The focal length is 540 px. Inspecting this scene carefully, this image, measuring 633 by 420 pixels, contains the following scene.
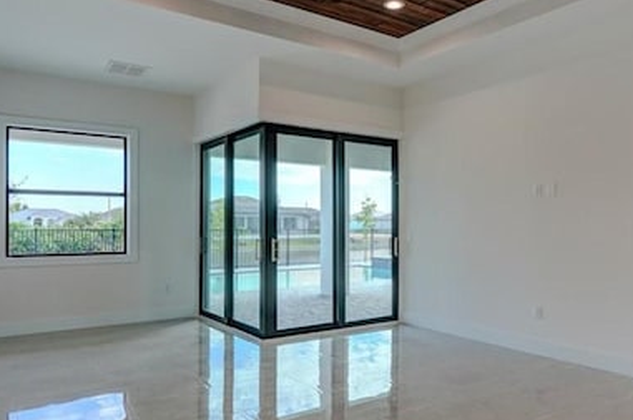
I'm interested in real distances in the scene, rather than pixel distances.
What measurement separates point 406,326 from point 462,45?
3.35 metres

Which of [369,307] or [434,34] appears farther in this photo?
[369,307]

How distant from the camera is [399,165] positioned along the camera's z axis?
6866mm

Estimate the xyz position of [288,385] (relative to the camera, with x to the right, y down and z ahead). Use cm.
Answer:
(-21, 139, 432)

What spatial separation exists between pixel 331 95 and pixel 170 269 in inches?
124

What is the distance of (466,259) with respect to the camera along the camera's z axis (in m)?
5.93

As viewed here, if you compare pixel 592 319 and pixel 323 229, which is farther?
pixel 323 229

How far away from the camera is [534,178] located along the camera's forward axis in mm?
5193

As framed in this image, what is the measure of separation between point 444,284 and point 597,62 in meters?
2.87

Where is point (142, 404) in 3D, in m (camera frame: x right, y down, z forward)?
(-1.22, 1.37, 3.95)

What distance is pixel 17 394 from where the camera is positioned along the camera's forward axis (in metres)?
4.23

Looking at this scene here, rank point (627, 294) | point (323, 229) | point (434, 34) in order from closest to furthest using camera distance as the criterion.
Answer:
point (627, 294)
point (434, 34)
point (323, 229)

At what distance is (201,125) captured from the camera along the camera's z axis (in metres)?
7.24

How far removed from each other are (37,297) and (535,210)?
559 centimetres

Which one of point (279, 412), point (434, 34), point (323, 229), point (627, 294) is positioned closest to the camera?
point (279, 412)

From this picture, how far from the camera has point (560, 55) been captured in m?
4.92

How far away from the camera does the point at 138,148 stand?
7147 millimetres

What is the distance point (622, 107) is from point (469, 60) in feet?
5.58

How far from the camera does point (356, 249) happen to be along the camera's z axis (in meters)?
6.62

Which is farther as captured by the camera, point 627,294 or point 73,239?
point 73,239

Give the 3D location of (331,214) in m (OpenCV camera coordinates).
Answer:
(0.19, 0.06, 6.47)

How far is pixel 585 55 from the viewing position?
15.5 feet

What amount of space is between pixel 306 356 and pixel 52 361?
2309mm
